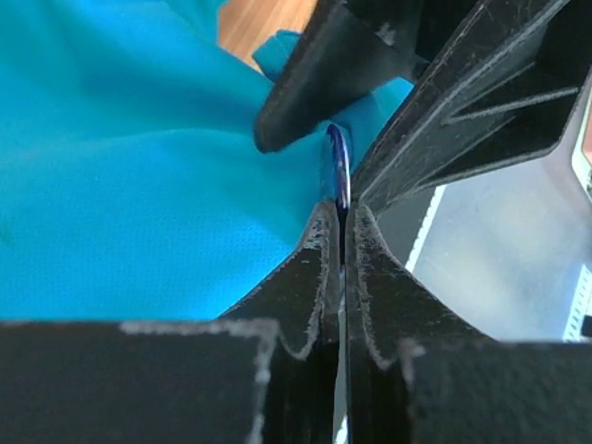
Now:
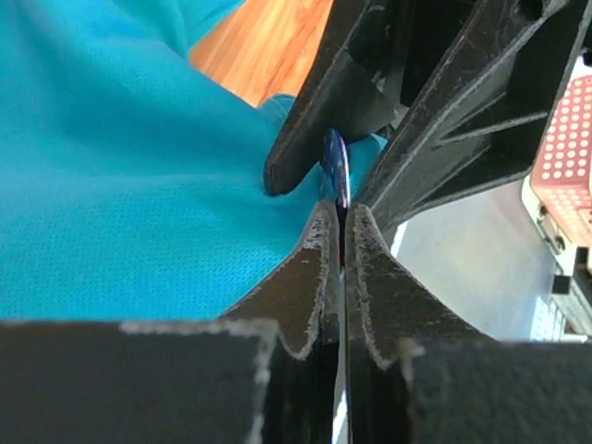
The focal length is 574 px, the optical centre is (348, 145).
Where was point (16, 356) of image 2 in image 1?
on the gripper
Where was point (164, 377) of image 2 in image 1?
on the gripper
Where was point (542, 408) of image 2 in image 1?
on the gripper
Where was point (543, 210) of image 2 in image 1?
out of view
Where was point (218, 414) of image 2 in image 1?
on the gripper
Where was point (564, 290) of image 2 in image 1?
out of view
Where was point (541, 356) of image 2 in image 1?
on the gripper
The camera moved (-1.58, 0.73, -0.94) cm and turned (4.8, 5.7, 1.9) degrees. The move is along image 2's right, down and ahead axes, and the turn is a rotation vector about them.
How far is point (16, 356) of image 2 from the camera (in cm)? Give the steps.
In image 1: it moves with the camera, so can't triangulate
Estimated depth ≈ 3.3 cm
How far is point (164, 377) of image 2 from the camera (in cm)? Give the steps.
In image 1: it moves with the camera, so can't triangulate
Estimated depth ≈ 3.3 cm
